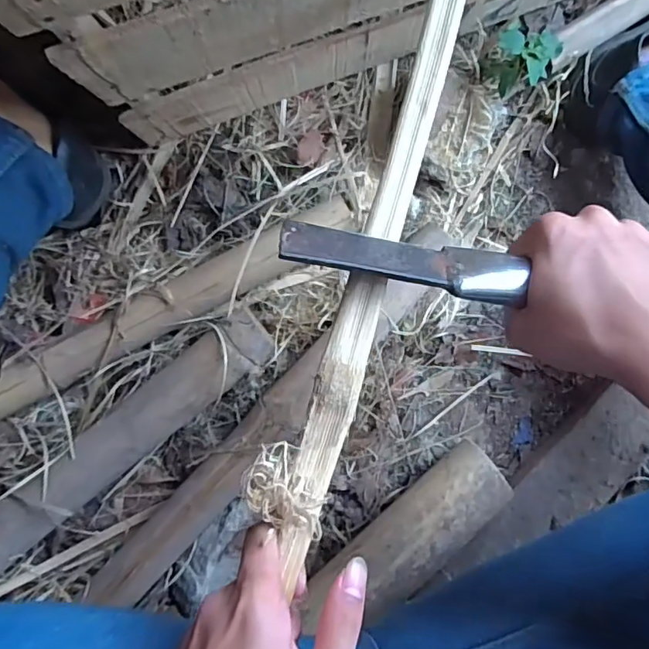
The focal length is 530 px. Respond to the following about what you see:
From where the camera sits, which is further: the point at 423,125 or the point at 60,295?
the point at 60,295

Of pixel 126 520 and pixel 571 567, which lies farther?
pixel 126 520

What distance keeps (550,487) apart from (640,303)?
1.147ft

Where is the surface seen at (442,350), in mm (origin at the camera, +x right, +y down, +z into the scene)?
(125, 24, 537)

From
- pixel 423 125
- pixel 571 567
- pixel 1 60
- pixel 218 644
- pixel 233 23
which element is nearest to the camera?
pixel 218 644

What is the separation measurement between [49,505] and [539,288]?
1.497ft

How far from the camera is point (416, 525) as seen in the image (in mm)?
490

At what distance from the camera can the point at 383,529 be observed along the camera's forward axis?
19.70 inches

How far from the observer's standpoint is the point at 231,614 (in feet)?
0.862

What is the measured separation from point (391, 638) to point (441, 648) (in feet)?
0.137

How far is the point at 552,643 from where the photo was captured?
33.2 cm

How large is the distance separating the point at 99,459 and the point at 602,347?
43.9 cm

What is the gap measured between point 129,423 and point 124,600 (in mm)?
159

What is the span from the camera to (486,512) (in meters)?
0.487

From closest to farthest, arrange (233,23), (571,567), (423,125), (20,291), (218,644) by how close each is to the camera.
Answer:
(218,644) → (423,125) → (233,23) → (571,567) → (20,291)

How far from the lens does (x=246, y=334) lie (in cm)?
49.6

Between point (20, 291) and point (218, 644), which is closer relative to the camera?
point (218, 644)

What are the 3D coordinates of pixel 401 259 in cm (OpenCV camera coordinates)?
(4.3, -3.6, 28.2)

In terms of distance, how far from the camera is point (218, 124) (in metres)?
0.528

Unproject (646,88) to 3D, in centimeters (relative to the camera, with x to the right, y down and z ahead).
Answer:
(29.6, -21.7, 44.1)

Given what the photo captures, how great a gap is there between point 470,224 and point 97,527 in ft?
1.541

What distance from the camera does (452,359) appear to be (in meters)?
0.543

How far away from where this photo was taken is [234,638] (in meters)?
0.255
